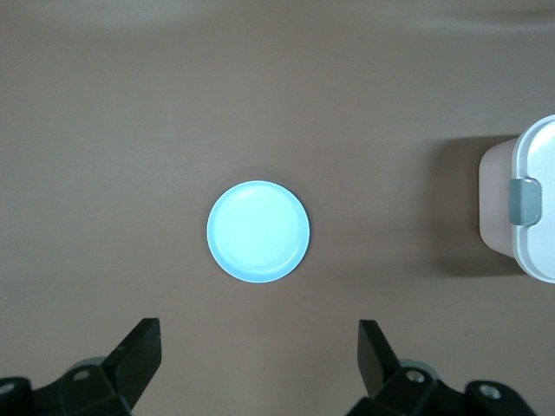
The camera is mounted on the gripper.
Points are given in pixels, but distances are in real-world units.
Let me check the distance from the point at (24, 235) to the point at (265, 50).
0.567 meters

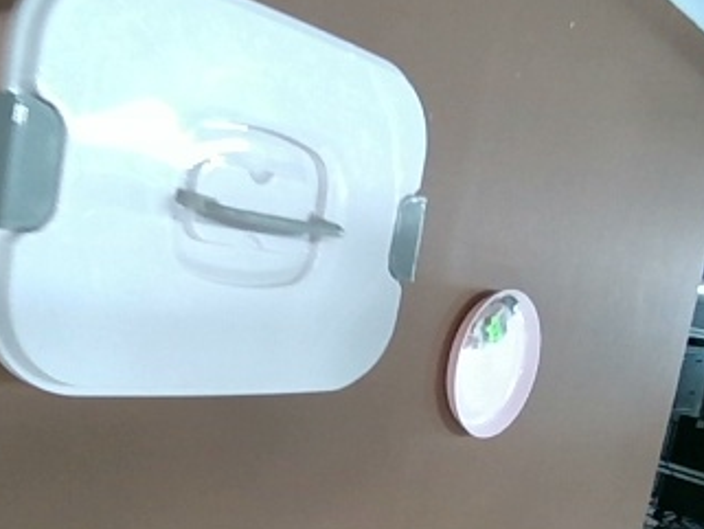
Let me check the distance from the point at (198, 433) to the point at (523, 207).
0.515 meters

